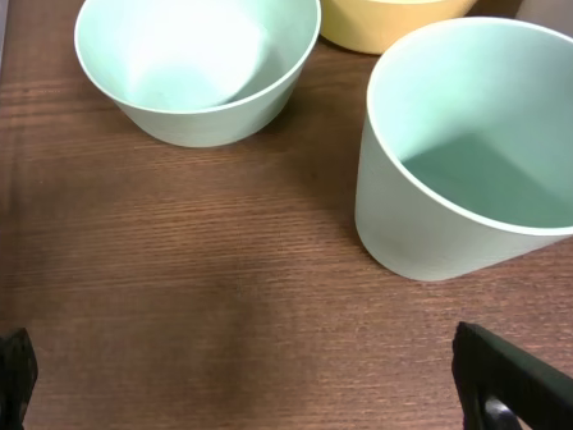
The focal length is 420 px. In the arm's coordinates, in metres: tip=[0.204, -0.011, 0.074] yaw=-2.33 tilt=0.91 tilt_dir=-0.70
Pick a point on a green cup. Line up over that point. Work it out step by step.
Green cup: at (502, 165)
Where the gripper would land: (248, 378)
Error right in the image: about 0.106 m
Error up in the image: about 0.077 m
Image right, in the arm's axes = (cos(yaw), sin(yaw)) = (cos(-2.33), sin(-2.33)) = (-0.688, -0.725)
Image up, in the arm's axes = (-sin(yaw), cos(yaw)) = (0.725, -0.688)
Move = error right * image right + error up * image up = 0.106 * (-0.688, -0.725) + 0.077 * (0.725, -0.688) = (-0.017, -0.130) m
Target = tip + move = (0.204, -0.011) + (-0.017, -0.130) = (0.187, -0.141) m
Length of the move = sqrt((-0.017)^2 + (-0.130)^2) = 0.131 m
Lined up already (within 0.02 m)? 0.131 >= 0.02, so no
